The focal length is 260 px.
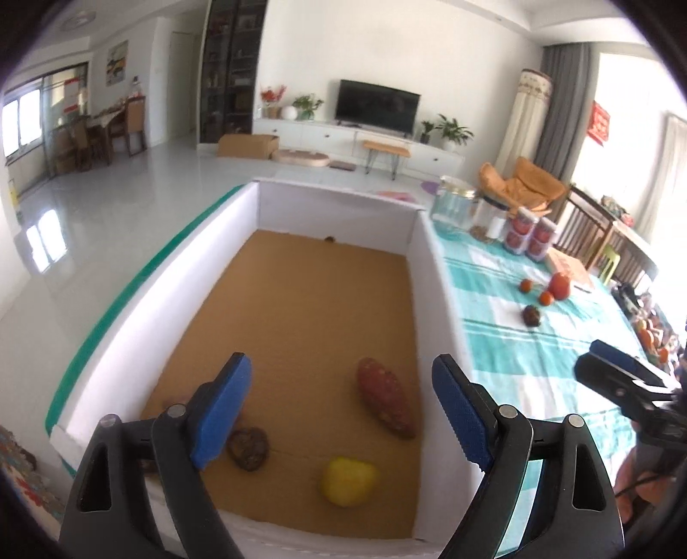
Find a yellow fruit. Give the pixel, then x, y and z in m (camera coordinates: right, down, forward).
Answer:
(350,481), at (0.008, 0.154, 0.167)

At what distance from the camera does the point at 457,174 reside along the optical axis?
2.65 meters

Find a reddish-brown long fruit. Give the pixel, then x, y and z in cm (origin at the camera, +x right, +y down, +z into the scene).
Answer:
(387, 397), at (4.5, 10.8, 23.5)

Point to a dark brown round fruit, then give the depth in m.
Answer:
(249, 446), 0.185 m

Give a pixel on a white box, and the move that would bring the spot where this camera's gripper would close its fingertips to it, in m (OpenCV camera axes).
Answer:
(334, 206), offset (-0.009, -0.169, 0.312)

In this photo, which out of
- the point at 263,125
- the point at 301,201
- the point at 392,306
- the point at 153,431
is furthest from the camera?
the point at 263,125

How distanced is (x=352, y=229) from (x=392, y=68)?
2.76 metres

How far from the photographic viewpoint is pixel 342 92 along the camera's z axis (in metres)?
2.30

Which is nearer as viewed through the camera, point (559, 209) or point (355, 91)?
point (559, 209)

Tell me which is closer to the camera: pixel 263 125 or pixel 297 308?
pixel 297 308

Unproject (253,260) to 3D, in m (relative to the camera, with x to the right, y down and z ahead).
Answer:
(-0.138, -0.039, 0.405)

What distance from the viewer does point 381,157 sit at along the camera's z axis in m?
2.54

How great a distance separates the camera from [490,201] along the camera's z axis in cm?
56.2

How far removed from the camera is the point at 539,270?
1.884 ft

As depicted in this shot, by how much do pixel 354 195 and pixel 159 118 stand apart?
14.076 feet

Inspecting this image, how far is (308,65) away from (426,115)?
1401 millimetres

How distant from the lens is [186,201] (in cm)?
176.9

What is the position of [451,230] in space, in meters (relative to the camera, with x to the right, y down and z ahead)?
(0.276, -0.134, 0.610)

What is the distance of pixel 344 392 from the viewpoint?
0.877 feet

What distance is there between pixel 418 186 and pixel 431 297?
242.8cm

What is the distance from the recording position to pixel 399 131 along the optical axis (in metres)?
2.50
